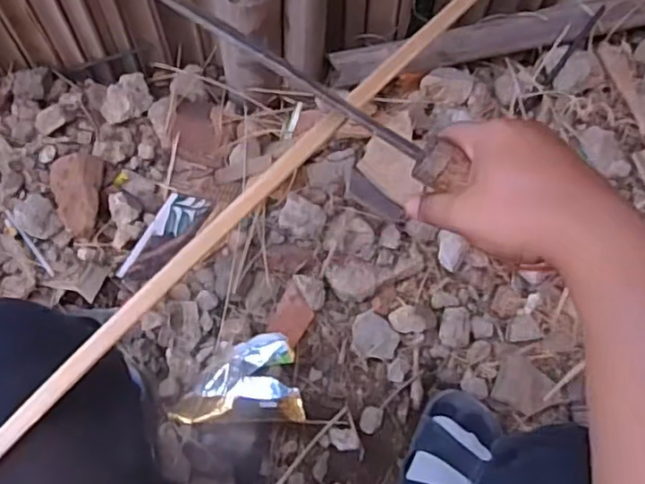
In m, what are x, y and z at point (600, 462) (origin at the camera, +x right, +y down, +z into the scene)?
(0.131, 0.105, 0.336)

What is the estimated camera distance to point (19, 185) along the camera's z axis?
0.754 meters

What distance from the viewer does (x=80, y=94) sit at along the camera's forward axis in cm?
80.7

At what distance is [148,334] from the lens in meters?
0.767

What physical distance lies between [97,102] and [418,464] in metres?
0.584

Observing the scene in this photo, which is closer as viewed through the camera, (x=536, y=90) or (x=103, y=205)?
(x=103, y=205)

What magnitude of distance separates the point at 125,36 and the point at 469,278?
51.3 centimetres

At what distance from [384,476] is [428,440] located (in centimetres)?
7.5

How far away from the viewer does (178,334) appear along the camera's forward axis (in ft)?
2.508

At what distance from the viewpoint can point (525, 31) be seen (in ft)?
2.670

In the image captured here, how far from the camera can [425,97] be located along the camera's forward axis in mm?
822

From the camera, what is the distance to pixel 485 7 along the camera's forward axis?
32.63 inches

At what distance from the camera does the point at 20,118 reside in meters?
0.770

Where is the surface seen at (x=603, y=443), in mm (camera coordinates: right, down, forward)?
(131, 96, 334)

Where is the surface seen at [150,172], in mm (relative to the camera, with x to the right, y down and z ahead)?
(-216, -87, 783)

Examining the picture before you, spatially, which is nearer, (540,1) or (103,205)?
(103,205)

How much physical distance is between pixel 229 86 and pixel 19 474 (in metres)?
0.570

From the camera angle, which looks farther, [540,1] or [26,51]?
[540,1]

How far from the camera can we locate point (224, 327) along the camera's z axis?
74.3 centimetres

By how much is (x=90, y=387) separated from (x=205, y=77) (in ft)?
1.698

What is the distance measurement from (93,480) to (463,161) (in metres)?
0.298
